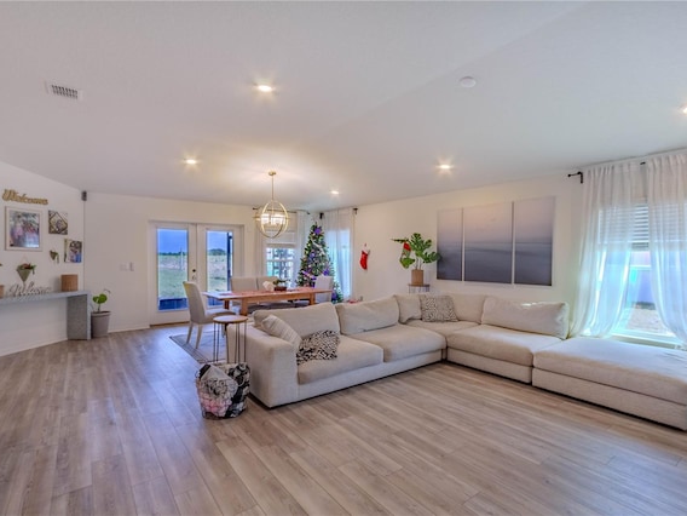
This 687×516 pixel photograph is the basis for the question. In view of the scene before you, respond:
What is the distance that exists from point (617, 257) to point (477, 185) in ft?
6.92

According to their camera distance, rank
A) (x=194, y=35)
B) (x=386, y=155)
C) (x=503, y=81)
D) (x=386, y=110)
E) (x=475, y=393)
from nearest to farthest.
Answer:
(x=194, y=35) → (x=503, y=81) → (x=386, y=110) → (x=475, y=393) → (x=386, y=155)

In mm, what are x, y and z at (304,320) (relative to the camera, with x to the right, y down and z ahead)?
(-428, 684, 3860)

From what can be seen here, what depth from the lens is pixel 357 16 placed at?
1795 mm

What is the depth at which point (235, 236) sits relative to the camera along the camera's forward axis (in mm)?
7805

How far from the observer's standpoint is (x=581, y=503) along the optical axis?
6.34 ft

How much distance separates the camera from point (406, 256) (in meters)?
6.20

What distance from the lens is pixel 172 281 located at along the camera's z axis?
277 inches

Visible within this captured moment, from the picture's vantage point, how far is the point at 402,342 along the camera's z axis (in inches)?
158

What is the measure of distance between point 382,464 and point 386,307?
2510 mm

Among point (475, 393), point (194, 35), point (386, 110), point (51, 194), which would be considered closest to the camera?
point (194, 35)

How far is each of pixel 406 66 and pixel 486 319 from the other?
11.8 feet

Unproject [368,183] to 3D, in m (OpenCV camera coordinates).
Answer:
(0.40, -1.19, 5.61)

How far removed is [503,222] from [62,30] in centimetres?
507

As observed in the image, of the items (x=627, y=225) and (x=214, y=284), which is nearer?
(x=627, y=225)

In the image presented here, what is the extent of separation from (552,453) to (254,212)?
679 cm

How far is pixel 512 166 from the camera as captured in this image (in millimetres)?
4376

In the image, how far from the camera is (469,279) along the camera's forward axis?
552 cm

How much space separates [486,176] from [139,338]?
5.88 metres

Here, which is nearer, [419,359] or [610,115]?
[610,115]

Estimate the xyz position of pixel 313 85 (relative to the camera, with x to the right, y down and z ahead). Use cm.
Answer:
(-21, -123, 251)

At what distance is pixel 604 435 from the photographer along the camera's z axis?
8.81 ft

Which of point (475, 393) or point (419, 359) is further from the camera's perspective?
point (419, 359)
